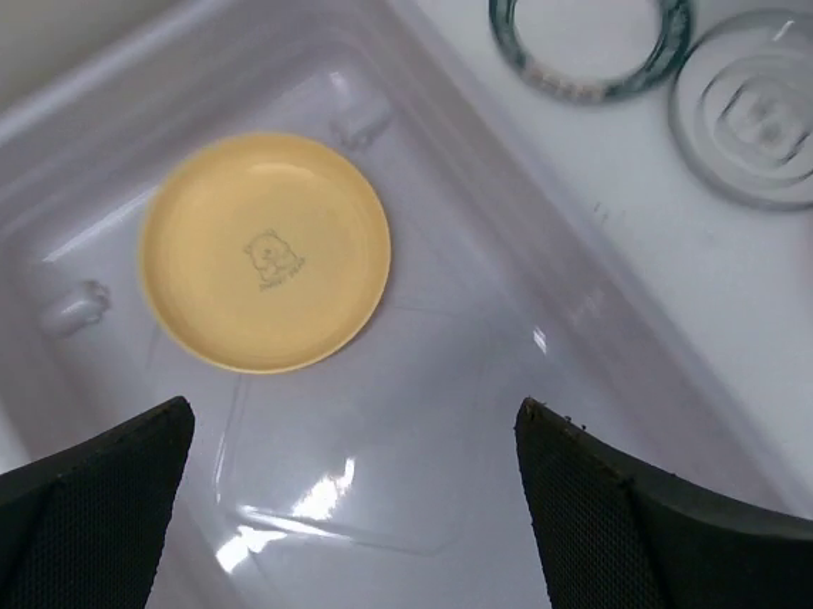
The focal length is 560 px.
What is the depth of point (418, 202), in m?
0.477
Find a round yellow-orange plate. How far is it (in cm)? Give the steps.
Location: (266, 242)
Endpoints: (140, 253), (390, 253)
Apparent size = 390 − 140 = 250 px
True size ≈ 20.0 cm
Distance = focal length × true size / apparent size = 560 × 20.0 / 250 = 44.8 cm
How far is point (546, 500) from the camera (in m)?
0.124
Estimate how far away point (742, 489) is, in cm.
36.9
